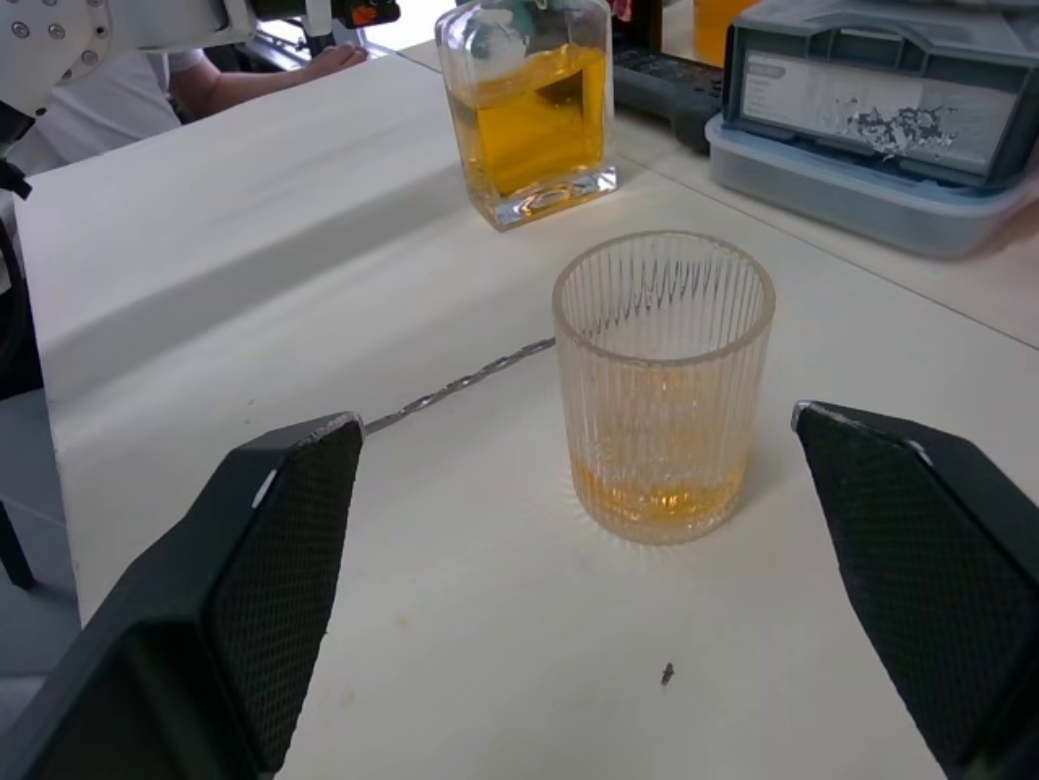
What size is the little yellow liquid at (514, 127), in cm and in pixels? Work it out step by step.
Actual size ≈ 9.2 cm
Edges: (460, 146), (604, 97)
Size in the image = √((604 - 460)² + (146 - 97)²) = 152 px
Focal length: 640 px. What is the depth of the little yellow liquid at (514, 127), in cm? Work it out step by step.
Depth = focal length · actual size / size in the image = 640 · 9.2 / 152 = 38.7 cm
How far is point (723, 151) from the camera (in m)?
0.391
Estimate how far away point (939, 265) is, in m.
0.328
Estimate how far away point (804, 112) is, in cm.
35.8
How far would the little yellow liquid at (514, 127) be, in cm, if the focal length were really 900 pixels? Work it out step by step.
Depth = focal length · actual size / size in the image = 900 · 9.2 / 152 = 54.5 cm
